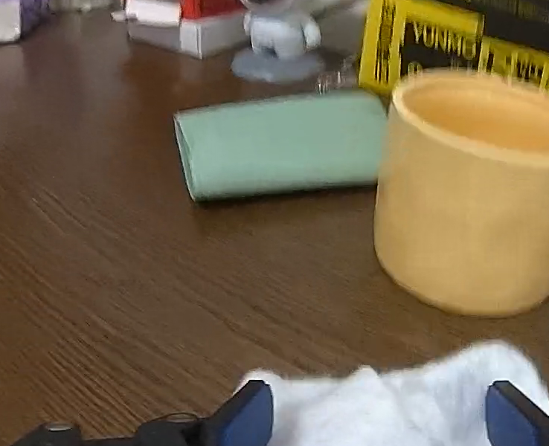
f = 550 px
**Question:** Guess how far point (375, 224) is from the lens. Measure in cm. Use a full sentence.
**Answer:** Looking through the camera, point (375, 224) is about 26.1 cm away.

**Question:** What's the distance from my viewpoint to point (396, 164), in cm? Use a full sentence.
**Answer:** The camera depth at point (396, 164) is 22.8 cm.

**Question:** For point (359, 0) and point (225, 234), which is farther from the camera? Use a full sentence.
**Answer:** Of the pair point (359, 0) and point (225, 234), the one farther out is point (359, 0).

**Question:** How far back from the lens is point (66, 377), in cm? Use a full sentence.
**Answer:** The picture puts point (66, 377) at a depth of 19.9 cm.

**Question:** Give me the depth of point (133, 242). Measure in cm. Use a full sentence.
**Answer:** The z-distance from the camera to point (133, 242) is 27.0 cm.

